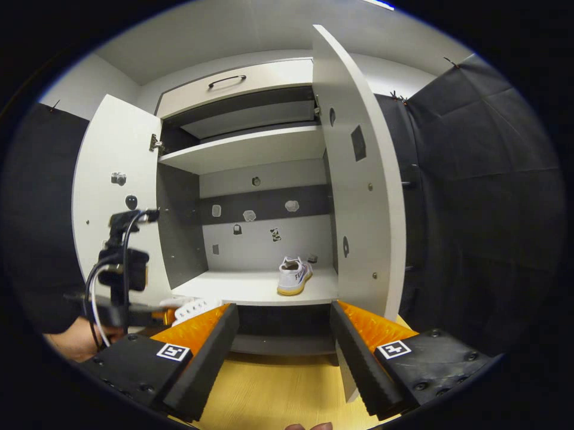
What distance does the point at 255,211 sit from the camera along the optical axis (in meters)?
0.706

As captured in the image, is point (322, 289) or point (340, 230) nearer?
point (340, 230)

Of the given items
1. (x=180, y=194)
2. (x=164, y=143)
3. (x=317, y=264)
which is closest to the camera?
(x=164, y=143)

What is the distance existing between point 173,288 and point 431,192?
48.96 inches

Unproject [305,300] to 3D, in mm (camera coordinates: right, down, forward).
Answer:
(45, 224, 405)

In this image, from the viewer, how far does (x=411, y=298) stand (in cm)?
87.9

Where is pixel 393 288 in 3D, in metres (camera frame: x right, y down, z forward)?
(0.095, 0.072, 0.139)

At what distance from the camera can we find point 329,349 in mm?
386

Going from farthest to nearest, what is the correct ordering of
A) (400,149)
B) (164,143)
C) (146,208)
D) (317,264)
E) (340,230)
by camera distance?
1. (400,149)
2. (317,264)
3. (164,143)
4. (146,208)
5. (340,230)

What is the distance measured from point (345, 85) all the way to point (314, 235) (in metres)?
0.575

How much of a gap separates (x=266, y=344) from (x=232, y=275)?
30.6 centimetres

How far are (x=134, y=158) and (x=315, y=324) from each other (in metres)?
0.767

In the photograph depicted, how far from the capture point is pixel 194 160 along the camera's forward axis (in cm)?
54.3

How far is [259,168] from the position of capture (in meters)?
0.707

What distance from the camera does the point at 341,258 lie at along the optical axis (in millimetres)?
366

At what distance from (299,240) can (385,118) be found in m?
0.981

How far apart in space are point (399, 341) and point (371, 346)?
0.050 ft

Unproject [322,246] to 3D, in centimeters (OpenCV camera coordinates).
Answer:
(13.0, 13.1, 68.0)

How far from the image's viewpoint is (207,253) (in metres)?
0.720

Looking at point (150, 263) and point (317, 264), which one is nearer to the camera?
point (150, 263)

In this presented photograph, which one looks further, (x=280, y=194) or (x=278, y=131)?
(x=280, y=194)

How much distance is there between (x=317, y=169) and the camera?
0.685 m

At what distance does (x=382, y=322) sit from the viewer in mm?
92
